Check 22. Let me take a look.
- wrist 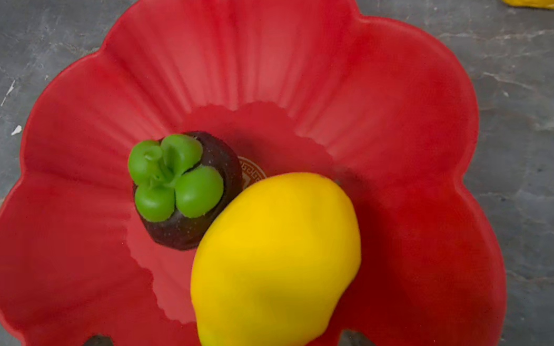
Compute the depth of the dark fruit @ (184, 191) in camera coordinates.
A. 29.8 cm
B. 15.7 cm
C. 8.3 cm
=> B
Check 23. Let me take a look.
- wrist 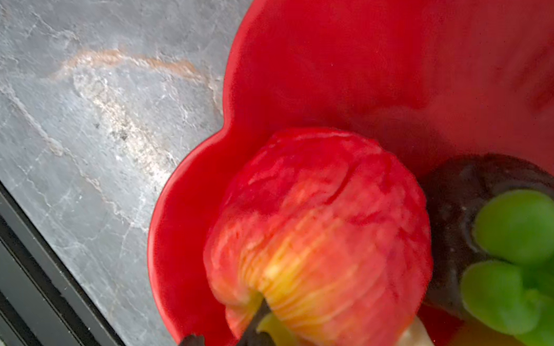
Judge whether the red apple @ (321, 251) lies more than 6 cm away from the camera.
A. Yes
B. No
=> A
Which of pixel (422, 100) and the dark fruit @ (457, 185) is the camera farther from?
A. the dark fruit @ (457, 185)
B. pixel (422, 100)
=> B
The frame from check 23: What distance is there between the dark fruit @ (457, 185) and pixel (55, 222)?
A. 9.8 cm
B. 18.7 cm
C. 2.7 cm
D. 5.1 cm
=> B
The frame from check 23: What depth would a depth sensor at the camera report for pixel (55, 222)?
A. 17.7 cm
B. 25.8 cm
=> A
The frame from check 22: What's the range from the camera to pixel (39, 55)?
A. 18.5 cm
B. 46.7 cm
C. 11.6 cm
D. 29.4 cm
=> D
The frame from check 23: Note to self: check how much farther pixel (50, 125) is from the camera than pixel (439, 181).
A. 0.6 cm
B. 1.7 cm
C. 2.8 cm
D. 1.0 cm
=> C
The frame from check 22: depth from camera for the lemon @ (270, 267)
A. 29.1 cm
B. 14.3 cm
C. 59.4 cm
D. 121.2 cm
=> B
